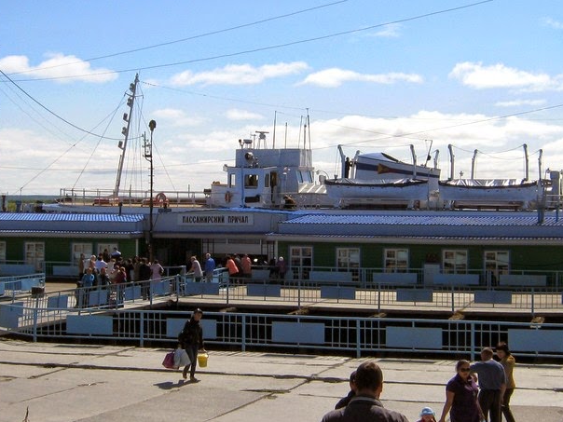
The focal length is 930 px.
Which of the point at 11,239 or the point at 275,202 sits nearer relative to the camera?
the point at 11,239

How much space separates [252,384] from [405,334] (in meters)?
6.71

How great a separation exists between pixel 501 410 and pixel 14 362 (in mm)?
11107

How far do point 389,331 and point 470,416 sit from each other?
11.4 metres

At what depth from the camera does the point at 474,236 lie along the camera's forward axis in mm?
36607

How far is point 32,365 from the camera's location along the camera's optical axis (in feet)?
64.4

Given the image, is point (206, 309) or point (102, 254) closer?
point (206, 309)

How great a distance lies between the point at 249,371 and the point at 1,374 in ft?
16.3

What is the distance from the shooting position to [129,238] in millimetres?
41430

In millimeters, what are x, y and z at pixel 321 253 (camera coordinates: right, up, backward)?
(1658, -1805, -39171)

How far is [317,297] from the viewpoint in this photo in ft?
104

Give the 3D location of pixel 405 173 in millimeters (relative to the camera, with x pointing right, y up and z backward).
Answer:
(7850, 2349, -59020)

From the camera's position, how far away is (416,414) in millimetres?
15062

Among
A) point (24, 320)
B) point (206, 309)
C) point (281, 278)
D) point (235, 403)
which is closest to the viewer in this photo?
point (235, 403)

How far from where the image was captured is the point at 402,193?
49.8m

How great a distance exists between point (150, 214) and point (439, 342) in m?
21.2

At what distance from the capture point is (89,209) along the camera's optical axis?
168 feet

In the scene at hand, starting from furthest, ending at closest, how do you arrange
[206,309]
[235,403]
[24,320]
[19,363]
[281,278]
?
[281,278]
[206,309]
[24,320]
[19,363]
[235,403]

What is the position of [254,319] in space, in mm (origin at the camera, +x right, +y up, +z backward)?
(-892, -3496, -30086)

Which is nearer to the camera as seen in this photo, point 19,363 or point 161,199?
point 19,363

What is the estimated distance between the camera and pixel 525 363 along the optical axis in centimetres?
2345

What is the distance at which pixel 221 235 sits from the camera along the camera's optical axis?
140 feet

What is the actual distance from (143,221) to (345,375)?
24986 mm
